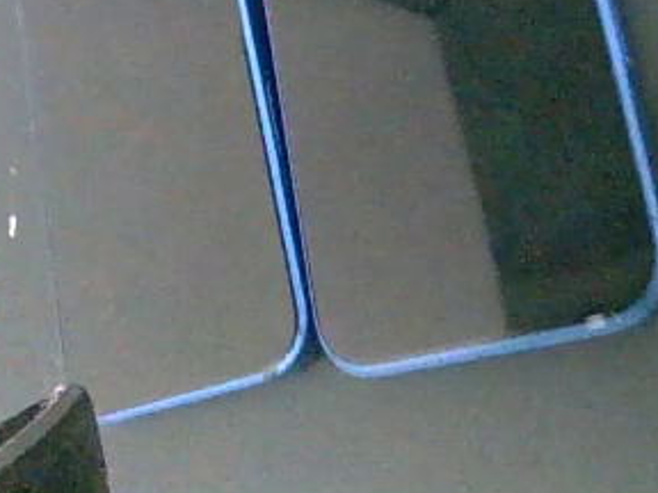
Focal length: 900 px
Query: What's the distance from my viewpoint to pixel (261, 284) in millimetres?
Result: 191
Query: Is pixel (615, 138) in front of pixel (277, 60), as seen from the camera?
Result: Yes.
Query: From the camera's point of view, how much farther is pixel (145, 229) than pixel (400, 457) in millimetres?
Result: 38
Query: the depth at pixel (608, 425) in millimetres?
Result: 150
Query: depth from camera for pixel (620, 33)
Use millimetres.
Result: 147
